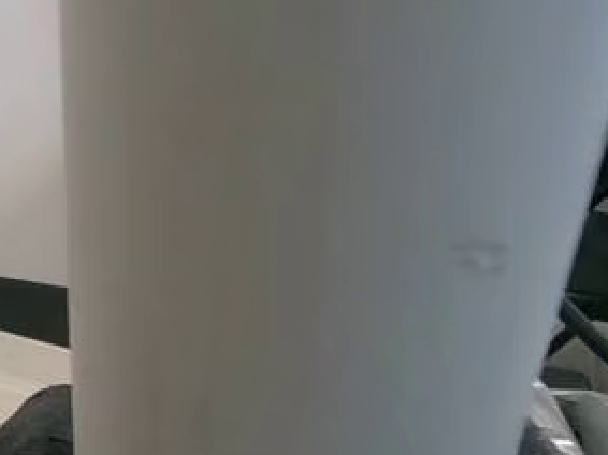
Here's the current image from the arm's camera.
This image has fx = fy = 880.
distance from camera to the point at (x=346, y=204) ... 5.7 centimetres
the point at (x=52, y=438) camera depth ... 7.1 centimetres
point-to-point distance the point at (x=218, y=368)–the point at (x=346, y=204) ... 1.3 centimetres
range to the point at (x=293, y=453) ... 5.3 centimetres
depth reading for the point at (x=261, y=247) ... 5.7 centimetres
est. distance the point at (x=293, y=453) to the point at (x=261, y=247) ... 1.3 centimetres
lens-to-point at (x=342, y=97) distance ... 5.5 centimetres
